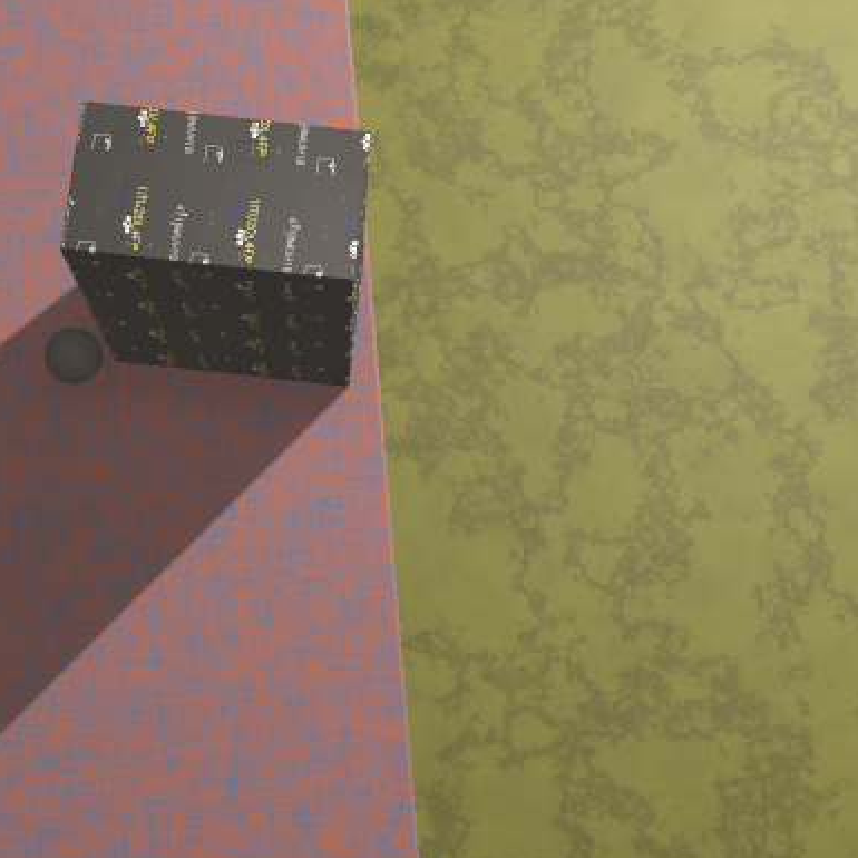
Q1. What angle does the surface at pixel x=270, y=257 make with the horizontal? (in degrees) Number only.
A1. 0

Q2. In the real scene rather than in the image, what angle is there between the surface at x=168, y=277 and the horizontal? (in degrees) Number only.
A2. 90

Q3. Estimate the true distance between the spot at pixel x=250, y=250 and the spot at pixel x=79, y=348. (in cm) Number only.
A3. 23.4

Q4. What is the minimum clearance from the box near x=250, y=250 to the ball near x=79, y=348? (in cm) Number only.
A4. 0.6

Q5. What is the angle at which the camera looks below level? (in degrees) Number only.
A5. 78

